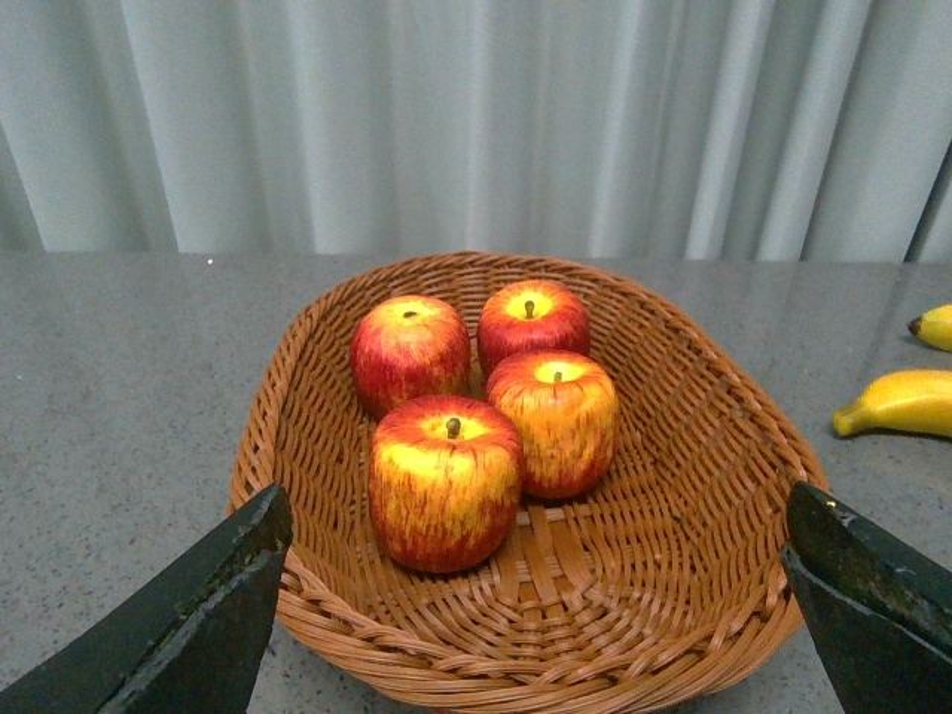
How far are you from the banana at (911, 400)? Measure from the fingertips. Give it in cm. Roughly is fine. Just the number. 36
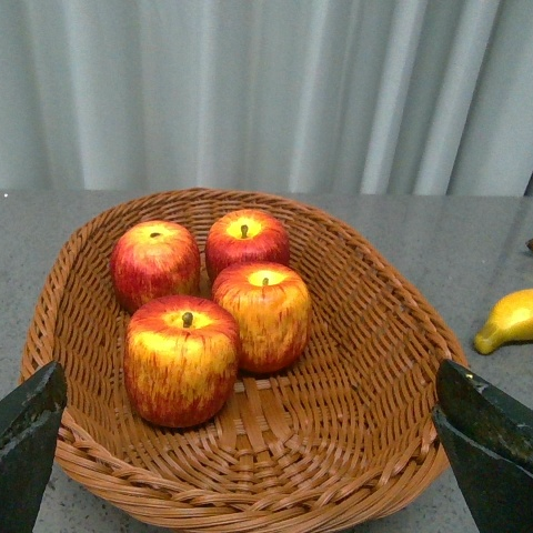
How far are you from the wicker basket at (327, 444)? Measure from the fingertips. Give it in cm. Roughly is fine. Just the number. 17
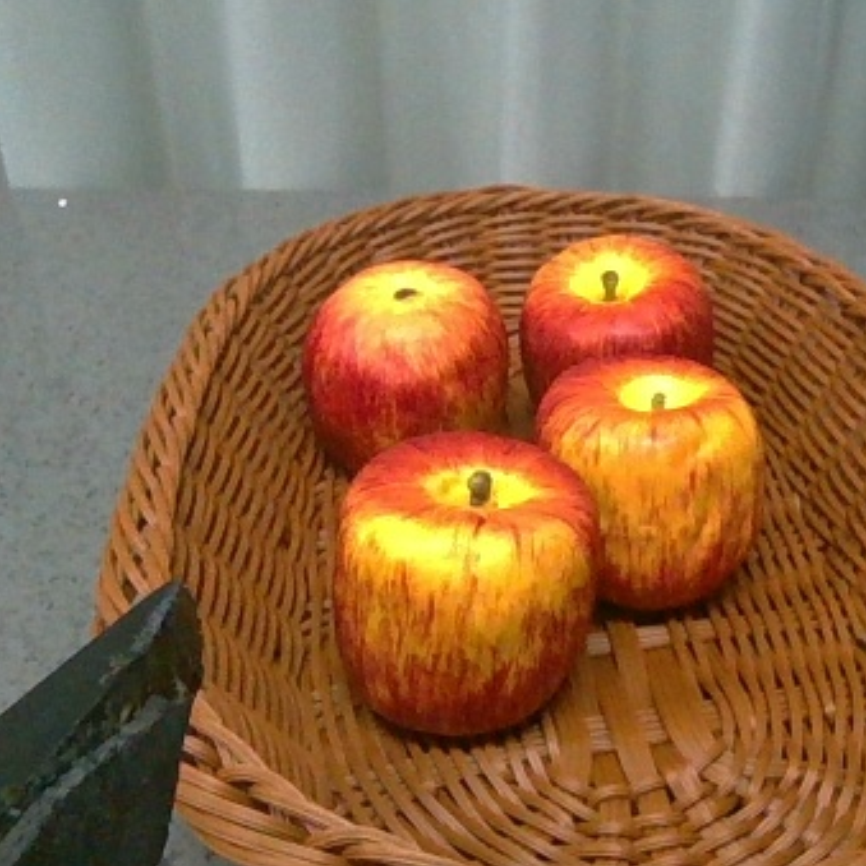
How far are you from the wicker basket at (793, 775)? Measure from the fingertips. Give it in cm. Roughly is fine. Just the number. 17
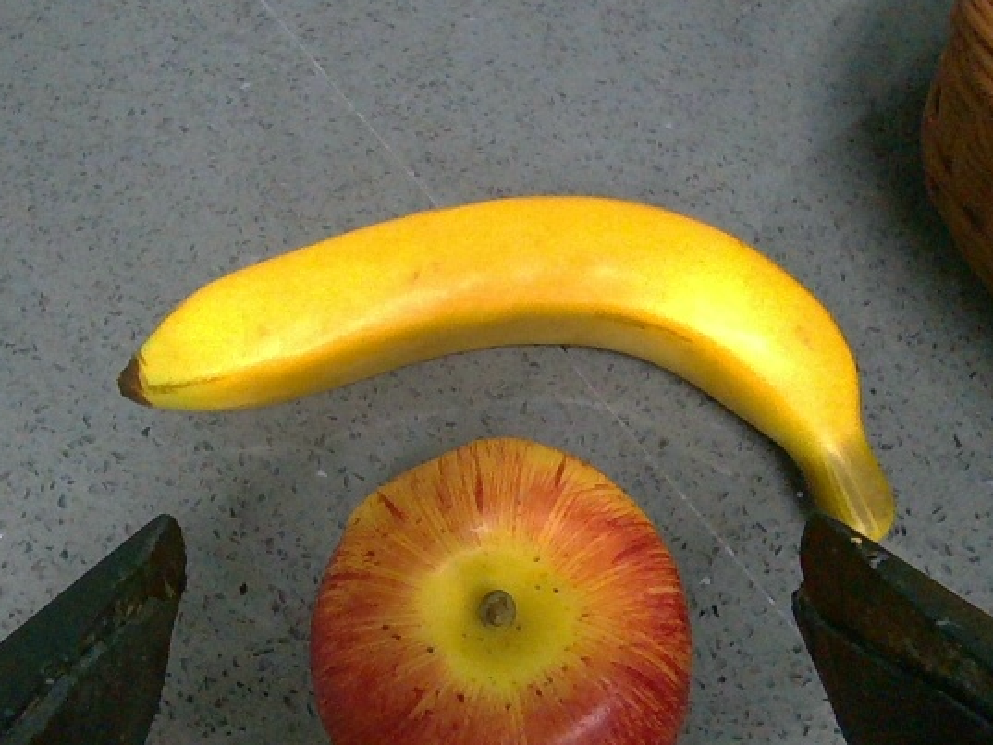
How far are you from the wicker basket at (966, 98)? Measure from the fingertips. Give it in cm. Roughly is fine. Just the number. 20
